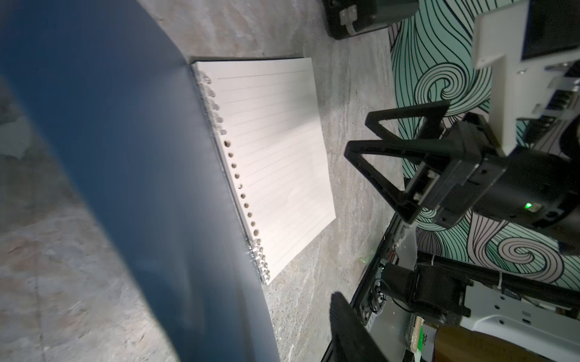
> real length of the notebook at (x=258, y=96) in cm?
approx. 21.1 cm
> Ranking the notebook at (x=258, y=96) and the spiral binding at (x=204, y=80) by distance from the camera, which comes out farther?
the notebook
